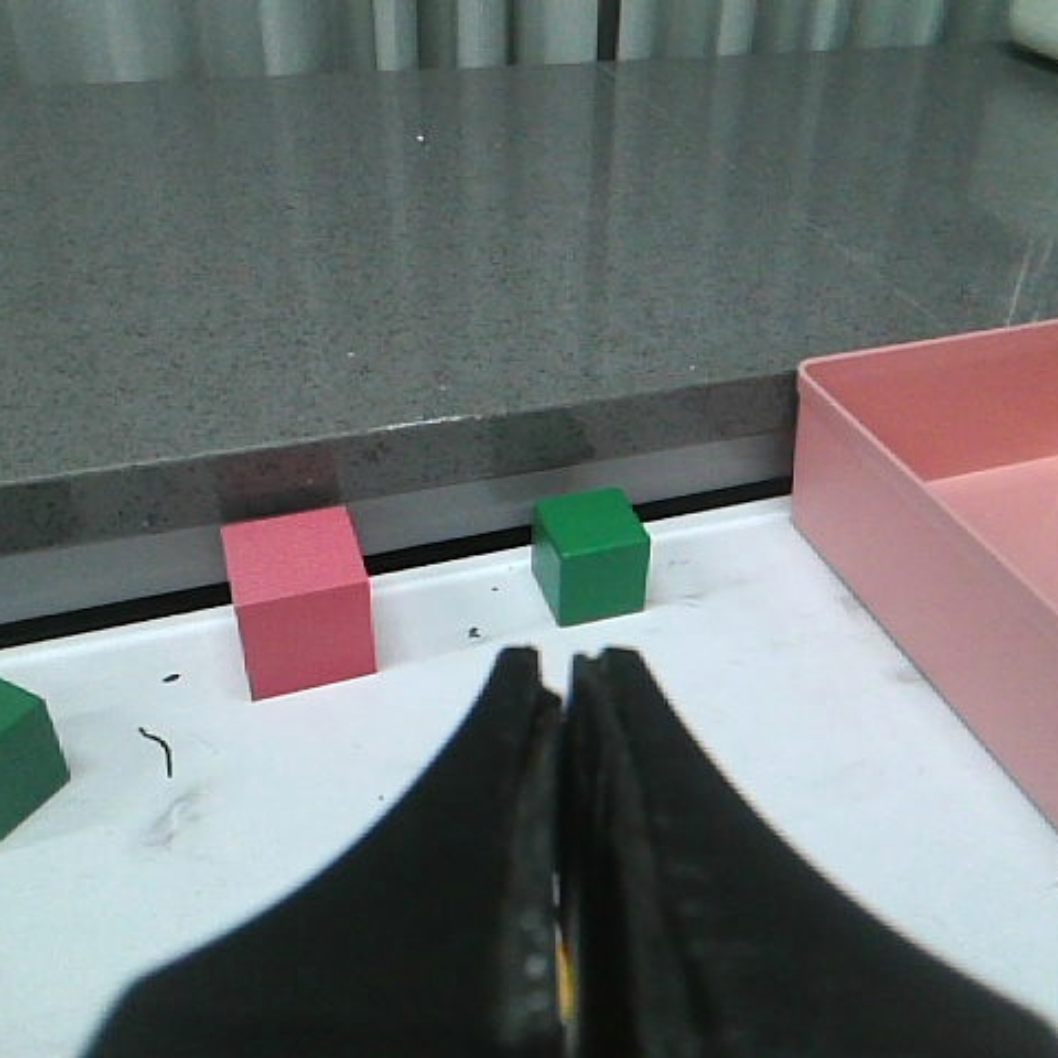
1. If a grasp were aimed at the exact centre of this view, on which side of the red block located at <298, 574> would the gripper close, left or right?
Right.
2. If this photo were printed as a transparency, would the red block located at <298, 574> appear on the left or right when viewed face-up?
Left.
